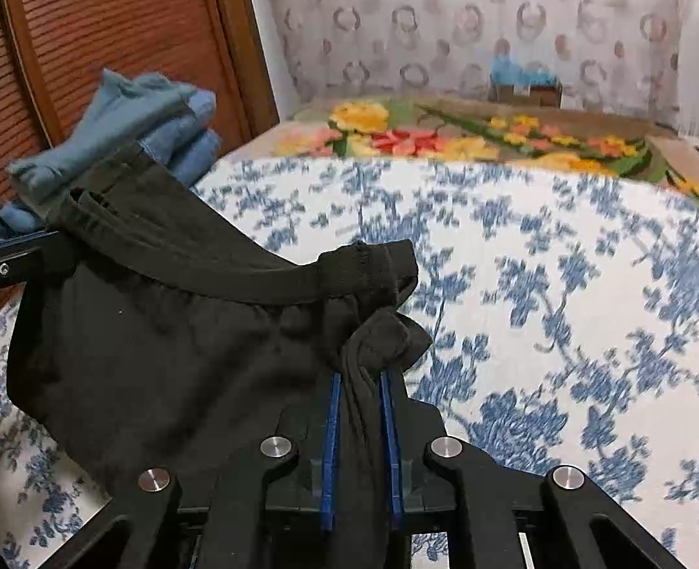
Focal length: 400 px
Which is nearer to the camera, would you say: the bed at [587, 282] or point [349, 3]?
the bed at [587, 282]

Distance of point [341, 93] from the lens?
approximately 2.12 metres

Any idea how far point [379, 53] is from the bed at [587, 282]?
approximately 2.04 metres

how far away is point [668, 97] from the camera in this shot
approximately 1.33 metres

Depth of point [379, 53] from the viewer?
approximately 1.87 metres

